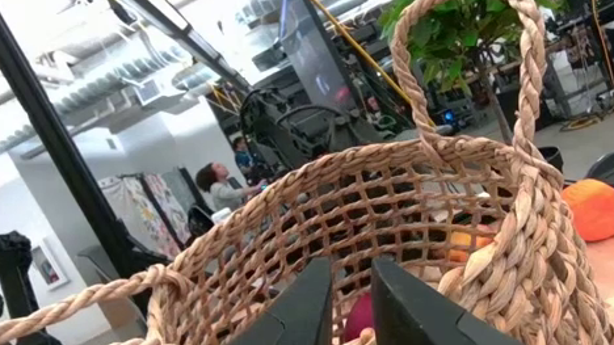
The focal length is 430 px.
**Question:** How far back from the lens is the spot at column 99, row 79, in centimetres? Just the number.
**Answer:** 470.1

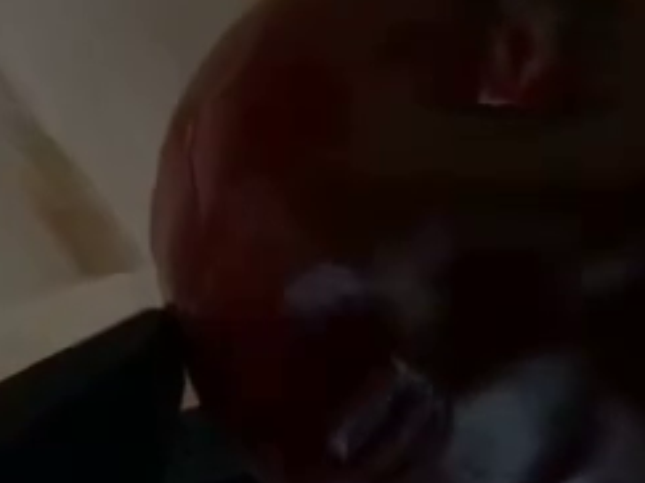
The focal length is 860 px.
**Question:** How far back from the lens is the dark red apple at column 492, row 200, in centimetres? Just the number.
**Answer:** 8.6

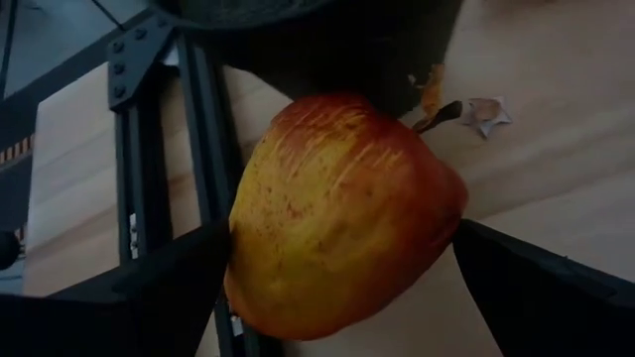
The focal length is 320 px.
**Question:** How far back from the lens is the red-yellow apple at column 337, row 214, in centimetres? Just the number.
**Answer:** 8.5

